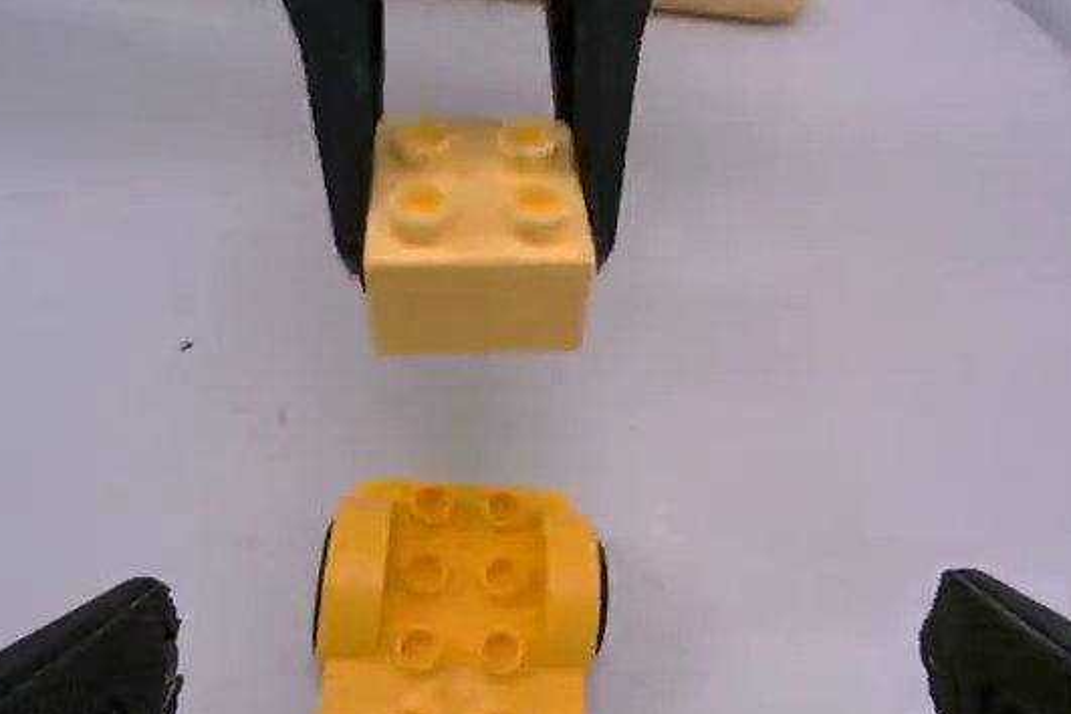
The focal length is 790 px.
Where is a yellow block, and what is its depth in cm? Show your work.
Location: (479, 241)
Edges: (368, 235), (589, 235)
Span in the image = 589 - 368 = 221 px
Physical span ≈ 3.1 cm
Distance from the camera = focal length * physical span / span in the image = 790 * 3.1 / 221 = 11.1 cm
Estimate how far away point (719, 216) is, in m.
0.303
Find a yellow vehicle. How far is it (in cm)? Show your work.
Location: (460, 598)
Edges: (315, 643), (602, 643)
Span in the image = 602 - 315 = 287 px
Physical span ≈ 5.6 cm
Distance from the camera = focal length * physical span / span in the image = 790 * 5.6 / 287 = 15.4 cm
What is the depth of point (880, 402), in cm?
25.3
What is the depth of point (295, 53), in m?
0.329
